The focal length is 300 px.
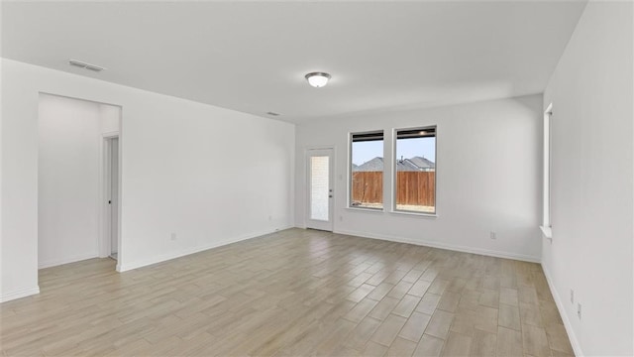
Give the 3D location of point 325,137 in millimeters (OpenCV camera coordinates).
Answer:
(192, -939, 6969)

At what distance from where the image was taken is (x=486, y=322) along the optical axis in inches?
110

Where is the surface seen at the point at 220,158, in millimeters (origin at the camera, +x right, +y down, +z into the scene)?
(-1786, -376, 5641)

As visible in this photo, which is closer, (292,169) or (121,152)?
(121,152)

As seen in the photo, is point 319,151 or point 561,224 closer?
point 561,224

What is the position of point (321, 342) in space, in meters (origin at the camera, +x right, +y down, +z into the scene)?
(0.04, 1.32, 2.46)

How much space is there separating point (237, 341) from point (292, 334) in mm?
454

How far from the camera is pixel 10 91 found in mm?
3240

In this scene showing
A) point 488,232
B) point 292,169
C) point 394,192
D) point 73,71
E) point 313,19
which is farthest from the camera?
point 292,169

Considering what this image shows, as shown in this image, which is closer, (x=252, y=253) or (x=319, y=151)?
(x=252, y=253)

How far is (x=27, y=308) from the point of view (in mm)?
3027

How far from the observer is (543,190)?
177 inches

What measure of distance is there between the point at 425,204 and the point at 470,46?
3445 millimetres

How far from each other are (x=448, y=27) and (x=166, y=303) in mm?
3725

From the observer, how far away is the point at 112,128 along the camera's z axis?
15.6ft

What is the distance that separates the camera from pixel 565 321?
2707 millimetres

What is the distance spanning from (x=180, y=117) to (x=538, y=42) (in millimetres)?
4752

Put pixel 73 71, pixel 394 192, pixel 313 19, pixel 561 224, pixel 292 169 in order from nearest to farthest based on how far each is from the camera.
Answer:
pixel 313 19 → pixel 561 224 → pixel 73 71 → pixel 394 192 → pixel 292 169

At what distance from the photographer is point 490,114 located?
4988 mm

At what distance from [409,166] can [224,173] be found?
3569mm

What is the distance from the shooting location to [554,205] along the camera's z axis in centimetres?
332

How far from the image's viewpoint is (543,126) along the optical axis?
4.50 m

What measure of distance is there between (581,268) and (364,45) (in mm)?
2516
